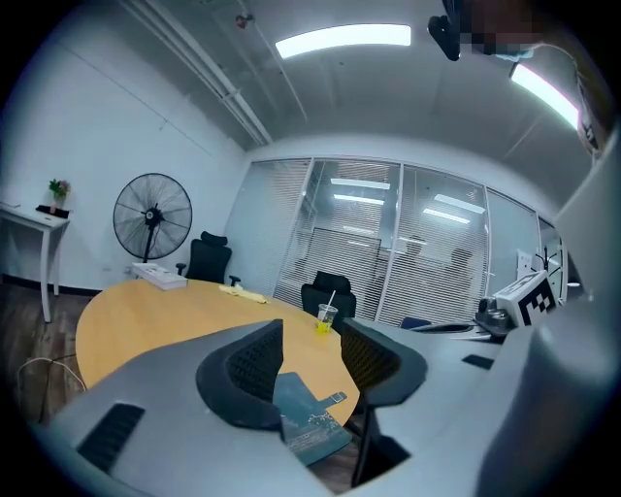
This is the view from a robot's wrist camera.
nearest pick (point (285,198), point (373,293)): point (373,293)
farther object (point (362,180) | point (379,313)): point (362,180)
nearest to cam (point (438,283)|point (433,161)): point (438,283)
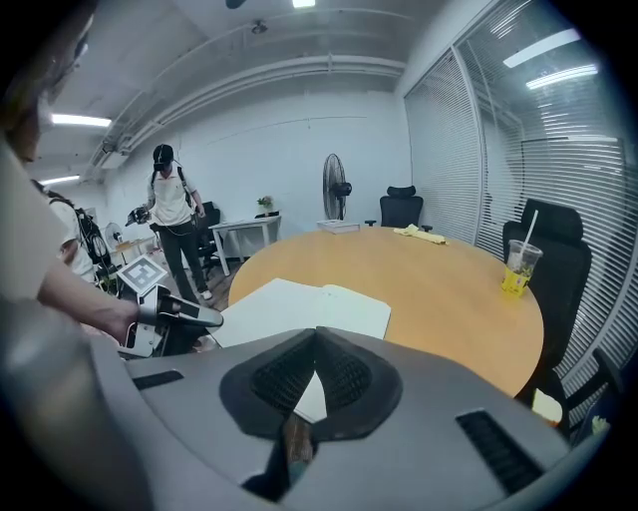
nearest pick (point (275,301), point (208,175)): point (275,301)
nearest to cam (point (322,200)|point (400,208)): point (400,208)
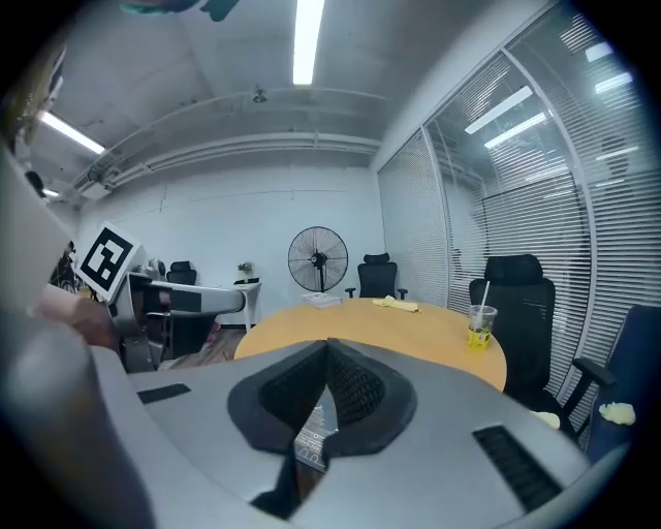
nearest pick (point (408,304), point (245,273)): point (408,304)
nearest to cam (point (443,263)|point (228,255)): point (443,263)
